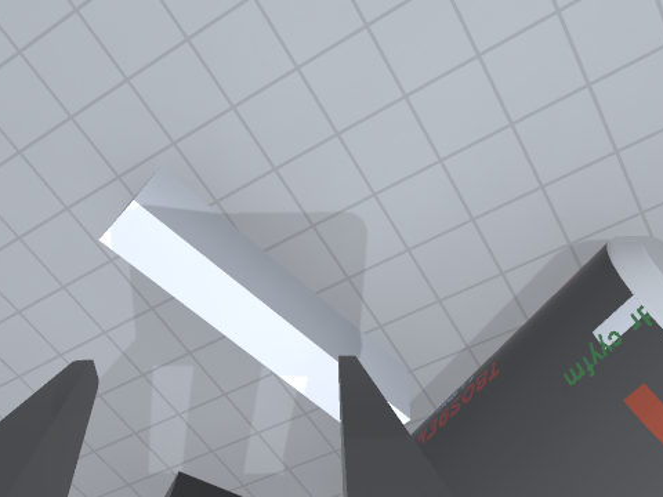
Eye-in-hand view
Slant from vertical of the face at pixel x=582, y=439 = 37 deg
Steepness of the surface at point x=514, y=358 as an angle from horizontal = 83 deg
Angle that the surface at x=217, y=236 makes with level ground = 90 deg
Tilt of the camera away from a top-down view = 29 deg
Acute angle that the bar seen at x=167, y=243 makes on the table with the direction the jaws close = 44 deg
